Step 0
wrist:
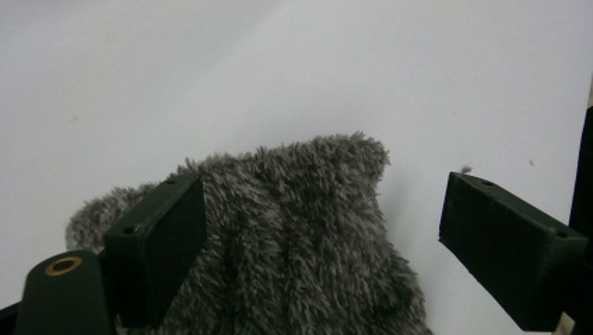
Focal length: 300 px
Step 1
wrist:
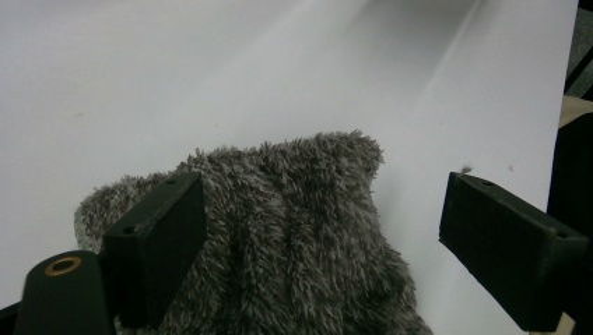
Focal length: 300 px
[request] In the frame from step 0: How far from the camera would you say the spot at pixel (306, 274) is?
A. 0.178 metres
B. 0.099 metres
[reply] B.
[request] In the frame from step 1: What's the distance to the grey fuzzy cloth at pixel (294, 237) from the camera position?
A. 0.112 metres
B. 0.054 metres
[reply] A.
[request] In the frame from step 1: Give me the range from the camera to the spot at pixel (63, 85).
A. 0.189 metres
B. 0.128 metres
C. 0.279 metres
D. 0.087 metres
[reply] A.
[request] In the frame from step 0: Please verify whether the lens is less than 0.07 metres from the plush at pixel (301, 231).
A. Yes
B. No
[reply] B.
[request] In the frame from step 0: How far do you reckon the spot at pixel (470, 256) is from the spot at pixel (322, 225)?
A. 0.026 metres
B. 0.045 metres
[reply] B.
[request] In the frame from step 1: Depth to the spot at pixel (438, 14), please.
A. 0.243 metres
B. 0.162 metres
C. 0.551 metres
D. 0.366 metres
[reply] A.
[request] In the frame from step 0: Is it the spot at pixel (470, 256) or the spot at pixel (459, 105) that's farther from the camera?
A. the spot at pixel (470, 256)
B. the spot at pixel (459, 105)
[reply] B.
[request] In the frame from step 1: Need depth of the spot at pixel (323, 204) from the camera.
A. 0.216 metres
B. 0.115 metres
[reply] B.
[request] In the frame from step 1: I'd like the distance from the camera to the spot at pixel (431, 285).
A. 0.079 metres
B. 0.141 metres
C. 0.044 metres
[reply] B.
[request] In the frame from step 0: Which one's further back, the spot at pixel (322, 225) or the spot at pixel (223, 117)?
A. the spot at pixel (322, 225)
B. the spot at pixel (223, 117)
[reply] B.
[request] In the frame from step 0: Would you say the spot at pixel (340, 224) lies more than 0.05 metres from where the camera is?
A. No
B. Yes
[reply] B.
